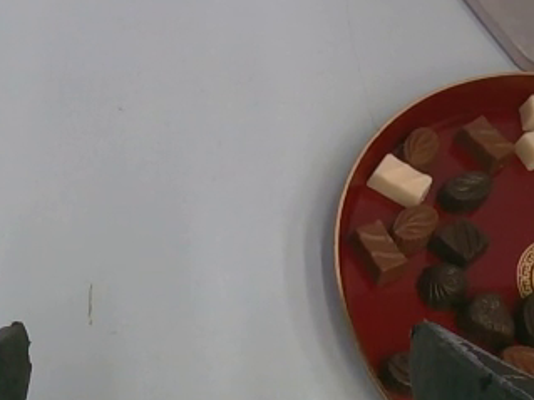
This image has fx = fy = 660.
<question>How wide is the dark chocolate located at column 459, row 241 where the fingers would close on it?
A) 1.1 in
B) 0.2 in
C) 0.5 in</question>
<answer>A)</answer>
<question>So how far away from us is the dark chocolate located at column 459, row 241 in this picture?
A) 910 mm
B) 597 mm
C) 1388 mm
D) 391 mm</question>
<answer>D)</answer>
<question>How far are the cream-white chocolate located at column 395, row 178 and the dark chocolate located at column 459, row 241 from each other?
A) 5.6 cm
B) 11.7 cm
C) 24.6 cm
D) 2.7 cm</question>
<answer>A)</answer>
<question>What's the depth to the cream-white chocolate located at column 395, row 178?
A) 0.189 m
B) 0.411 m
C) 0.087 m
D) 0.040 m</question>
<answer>B)</answer>
